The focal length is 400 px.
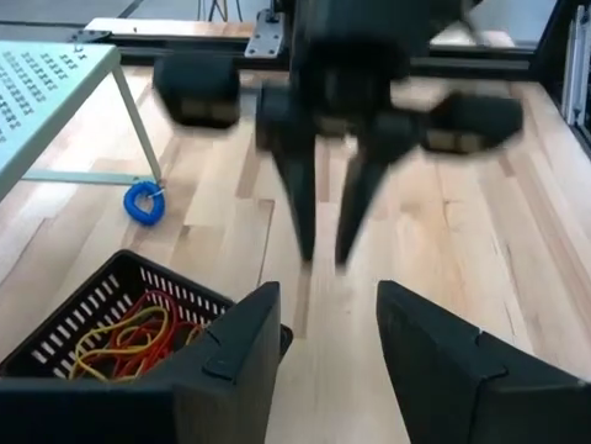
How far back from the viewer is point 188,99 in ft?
0.615

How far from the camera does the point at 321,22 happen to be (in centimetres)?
14.9

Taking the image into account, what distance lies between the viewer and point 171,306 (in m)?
0.310

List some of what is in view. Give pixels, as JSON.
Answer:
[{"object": "blue ring", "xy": [144, 201]}]

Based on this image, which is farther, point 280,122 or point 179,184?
point 179,184

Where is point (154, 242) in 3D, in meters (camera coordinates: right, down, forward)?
(-0.136, 0.020, 0.385)

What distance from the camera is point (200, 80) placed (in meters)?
0.187

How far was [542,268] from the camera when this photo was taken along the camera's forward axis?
361 millimetres

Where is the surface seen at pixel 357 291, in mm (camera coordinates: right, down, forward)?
(54, 60, 345)

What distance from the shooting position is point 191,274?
35.8cm

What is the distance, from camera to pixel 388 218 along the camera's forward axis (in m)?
0.404

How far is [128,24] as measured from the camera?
708 millimetres

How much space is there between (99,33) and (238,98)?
0.619 meters

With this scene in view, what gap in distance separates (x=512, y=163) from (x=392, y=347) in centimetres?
44.8

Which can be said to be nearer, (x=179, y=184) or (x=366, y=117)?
(x=366, y=117)

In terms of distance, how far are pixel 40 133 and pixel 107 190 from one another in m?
0.189

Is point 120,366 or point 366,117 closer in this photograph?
point 366,117

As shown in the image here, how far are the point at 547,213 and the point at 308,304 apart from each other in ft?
0.890
